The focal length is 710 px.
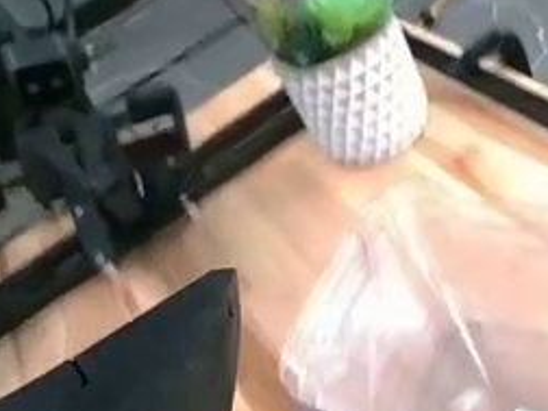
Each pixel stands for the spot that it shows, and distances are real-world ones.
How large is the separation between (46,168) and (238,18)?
2.928m

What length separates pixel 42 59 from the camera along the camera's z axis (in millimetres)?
561

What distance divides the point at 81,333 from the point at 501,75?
1.680 ft

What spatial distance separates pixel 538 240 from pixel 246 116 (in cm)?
42.6

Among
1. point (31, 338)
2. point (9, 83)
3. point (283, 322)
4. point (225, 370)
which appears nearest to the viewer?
point (225, 370)

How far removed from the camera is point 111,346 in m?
0.080

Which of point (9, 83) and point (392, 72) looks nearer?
point (9, 83)

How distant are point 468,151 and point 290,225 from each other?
19.4 centimetres

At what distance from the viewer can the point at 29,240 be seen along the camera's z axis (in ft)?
3.007

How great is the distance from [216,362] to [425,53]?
0.778 m

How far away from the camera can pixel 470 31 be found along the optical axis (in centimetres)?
251.4

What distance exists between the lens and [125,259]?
31.76 inches

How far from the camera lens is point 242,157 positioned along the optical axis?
837mm

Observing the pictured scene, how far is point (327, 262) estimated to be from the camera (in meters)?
0.664

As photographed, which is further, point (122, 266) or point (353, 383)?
point (122, 266)

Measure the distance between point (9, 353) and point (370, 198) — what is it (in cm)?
41.2

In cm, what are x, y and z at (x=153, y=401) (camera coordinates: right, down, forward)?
(-1.2, 1.9, 7.3)

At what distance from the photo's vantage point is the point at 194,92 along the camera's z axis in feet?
9.837

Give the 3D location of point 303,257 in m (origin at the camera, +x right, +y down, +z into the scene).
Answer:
(0.030, 0.049, 0.682)

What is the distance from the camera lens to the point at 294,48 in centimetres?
67.9

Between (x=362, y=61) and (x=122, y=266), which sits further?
(x=122, y=266)

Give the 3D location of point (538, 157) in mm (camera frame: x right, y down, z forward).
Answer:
(246, -44, 635)

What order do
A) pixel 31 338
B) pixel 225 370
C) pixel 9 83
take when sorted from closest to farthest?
pixel 225 370, pixel 9 83, pixel 31 338
